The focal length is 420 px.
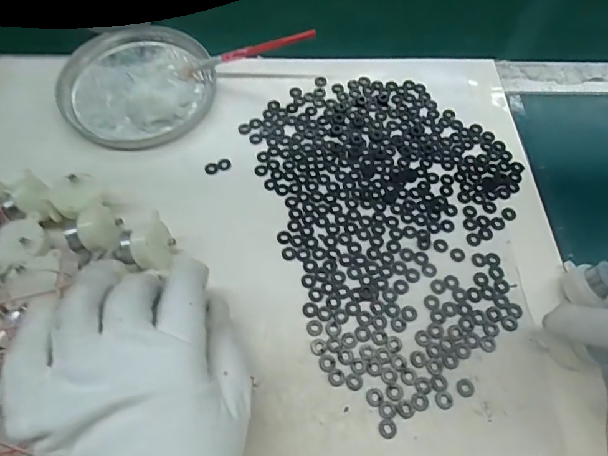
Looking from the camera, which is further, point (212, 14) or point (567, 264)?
point (212, 14)

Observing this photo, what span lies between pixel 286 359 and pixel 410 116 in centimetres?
22.9

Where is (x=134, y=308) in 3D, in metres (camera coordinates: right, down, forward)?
(-0.085, 0.040, 0.211)

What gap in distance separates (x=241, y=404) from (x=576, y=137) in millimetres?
351

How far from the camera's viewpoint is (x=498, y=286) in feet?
0.976

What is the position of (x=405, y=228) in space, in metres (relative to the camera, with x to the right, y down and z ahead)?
(0.076, 0.001, 0.317)

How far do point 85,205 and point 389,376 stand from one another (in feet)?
0.755

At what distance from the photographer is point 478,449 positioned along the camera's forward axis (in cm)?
25.1

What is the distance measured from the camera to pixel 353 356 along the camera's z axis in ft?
0.898

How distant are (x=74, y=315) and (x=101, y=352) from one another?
2.6 cm

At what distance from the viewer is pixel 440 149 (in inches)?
13.85

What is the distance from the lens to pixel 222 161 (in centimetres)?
34.0

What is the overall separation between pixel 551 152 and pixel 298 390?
282 mm

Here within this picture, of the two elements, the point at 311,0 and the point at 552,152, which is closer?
the point at 552,152

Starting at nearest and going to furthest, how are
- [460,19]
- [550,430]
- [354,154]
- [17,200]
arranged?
[550,430] → [17,200] → [354,154] → [460,19]

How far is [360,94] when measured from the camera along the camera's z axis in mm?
375

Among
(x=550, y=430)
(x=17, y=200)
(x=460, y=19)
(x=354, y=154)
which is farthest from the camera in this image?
(x=460, y=19)

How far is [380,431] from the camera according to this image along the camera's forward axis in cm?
25.2

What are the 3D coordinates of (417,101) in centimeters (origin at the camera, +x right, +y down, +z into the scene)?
(10.1, -11.2, 37.4)

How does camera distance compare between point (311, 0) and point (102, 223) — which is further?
point (311, 0)

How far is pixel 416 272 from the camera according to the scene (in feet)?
0.990

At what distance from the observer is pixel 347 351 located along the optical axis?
27.5 centimetres

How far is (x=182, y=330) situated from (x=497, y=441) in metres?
0.197
